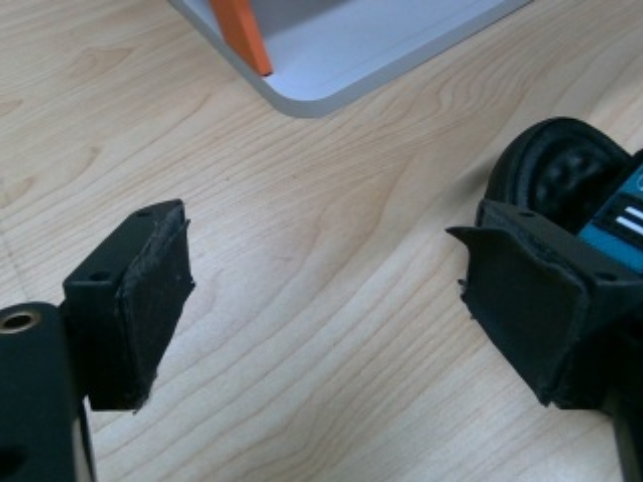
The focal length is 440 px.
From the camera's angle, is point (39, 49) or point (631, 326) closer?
point (631, 326)

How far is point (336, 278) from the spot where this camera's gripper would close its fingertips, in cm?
7.7

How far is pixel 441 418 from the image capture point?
0.16m

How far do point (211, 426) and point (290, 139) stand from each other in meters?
0.14

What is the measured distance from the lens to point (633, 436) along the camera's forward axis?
68 millimetres

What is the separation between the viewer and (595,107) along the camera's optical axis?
23.6cm

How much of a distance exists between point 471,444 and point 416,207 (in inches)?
3.87

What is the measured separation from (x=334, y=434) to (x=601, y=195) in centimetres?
12.5

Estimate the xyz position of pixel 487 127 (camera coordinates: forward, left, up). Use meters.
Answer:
(0.226, -0.084, 0.058)

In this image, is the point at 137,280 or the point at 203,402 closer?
the point at 137,280

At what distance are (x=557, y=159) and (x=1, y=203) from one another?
0.24 meters

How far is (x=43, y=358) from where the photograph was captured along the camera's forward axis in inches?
2.40

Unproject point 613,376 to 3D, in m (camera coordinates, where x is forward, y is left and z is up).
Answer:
(0.076, -0.050, -0.023)

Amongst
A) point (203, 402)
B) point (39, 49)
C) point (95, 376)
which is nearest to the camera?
point (95, 376)

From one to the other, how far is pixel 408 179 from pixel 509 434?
0.11m

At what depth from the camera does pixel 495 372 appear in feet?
0.54

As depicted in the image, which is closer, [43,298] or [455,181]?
[43,298]

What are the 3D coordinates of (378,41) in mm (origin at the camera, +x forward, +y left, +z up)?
(245, -32, 112)

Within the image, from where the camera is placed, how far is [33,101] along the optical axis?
229 mm

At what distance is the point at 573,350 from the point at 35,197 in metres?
0.22

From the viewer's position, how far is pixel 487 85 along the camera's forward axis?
0.794ft

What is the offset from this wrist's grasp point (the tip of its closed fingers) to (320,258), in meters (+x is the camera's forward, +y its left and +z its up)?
(0.079, 0.000, -0.012)

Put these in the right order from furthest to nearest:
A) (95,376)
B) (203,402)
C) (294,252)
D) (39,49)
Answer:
(39,49) → (294,252) → (203,402) → (95,376)

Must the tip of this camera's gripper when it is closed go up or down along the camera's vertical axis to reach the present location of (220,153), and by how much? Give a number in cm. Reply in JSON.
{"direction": "up", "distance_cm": 3.9}

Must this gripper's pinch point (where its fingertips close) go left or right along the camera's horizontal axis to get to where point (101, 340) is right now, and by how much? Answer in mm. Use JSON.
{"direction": "left", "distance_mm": 37}

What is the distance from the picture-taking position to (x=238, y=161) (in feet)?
0.69

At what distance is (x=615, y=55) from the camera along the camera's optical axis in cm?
25.8
